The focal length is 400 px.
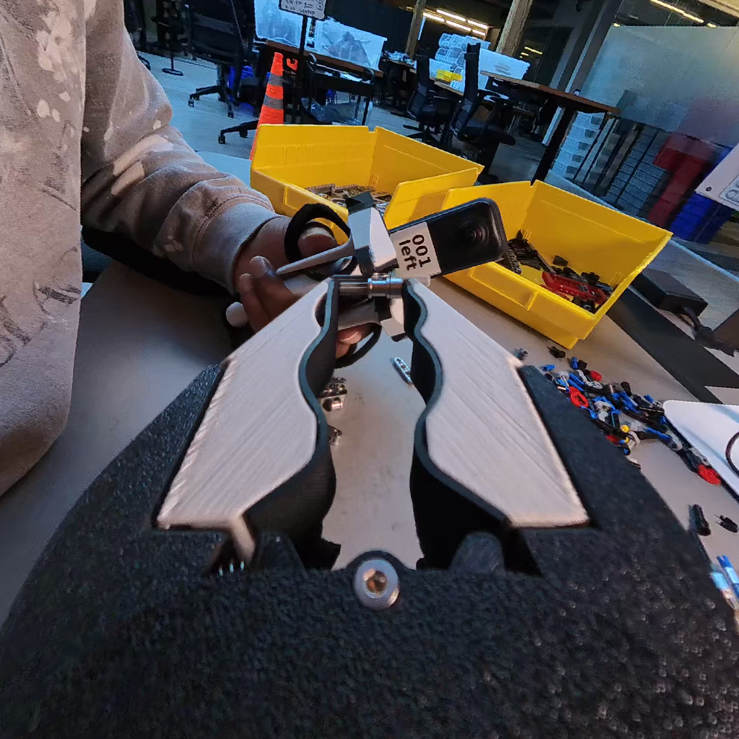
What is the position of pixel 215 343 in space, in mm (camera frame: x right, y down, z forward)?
(-119, -24, 313)

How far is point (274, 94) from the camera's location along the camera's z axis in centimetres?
231.8

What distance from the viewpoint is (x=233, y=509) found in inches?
2.66

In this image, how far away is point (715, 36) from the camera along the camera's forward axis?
350.0 centimetres

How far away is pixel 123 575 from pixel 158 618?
0.039 feet

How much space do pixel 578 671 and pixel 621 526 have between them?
0.083 feet

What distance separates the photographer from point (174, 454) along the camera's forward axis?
7.6 cm

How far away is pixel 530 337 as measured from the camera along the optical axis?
0.435 metres

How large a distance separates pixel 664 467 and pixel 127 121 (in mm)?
515

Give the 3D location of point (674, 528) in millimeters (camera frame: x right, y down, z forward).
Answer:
(47, 24, 65)

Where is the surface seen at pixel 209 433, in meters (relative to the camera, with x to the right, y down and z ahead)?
(-0.031, 0.011, 0.080)

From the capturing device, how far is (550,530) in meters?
0.065

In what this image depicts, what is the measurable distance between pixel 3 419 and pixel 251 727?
0.218m

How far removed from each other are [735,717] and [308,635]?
4.8 centimetres

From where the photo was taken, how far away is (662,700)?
0.046 metres

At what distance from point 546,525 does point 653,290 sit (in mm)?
685

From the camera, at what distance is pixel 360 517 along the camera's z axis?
0.771 ft

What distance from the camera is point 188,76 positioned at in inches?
160.49
